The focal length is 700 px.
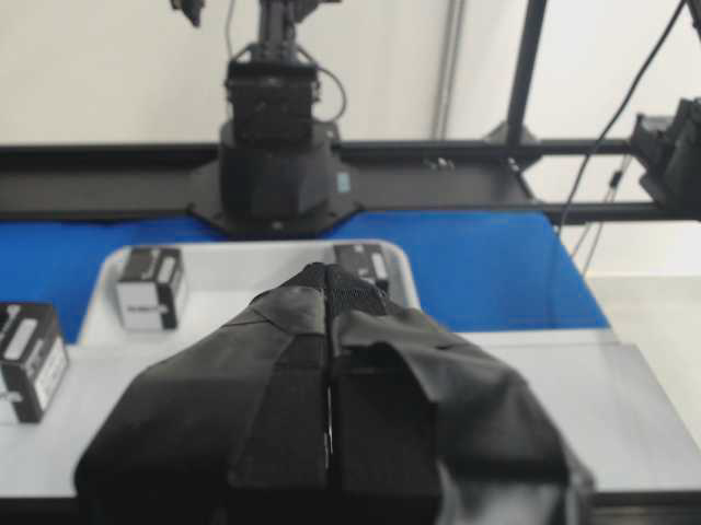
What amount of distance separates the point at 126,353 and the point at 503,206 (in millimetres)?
495

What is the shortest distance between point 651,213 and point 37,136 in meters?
1.298

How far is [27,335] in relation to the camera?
44.4 centimetres

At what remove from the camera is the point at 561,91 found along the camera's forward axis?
1623 millimetres

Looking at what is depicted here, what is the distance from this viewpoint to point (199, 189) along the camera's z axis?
827 mm

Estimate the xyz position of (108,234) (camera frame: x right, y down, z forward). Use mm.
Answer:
(-252, -26, 767)

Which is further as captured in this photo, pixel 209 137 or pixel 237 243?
pixel 209 137

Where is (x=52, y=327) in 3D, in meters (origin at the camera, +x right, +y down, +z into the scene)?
(-0.191, 0.046, 0.464)

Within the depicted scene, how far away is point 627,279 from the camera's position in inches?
79.09

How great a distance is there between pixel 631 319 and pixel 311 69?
56.60 inches

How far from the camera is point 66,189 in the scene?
85.2 cm

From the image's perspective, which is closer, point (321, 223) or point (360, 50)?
point (321, 223)

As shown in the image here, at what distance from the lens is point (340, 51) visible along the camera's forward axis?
151.0 cm

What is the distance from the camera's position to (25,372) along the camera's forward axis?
430mm

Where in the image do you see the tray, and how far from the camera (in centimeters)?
(242, 268), 68.9 centimeters

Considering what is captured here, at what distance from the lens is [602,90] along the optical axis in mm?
1625

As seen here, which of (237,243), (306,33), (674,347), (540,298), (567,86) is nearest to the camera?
(540,298)

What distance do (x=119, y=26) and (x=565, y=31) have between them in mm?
965
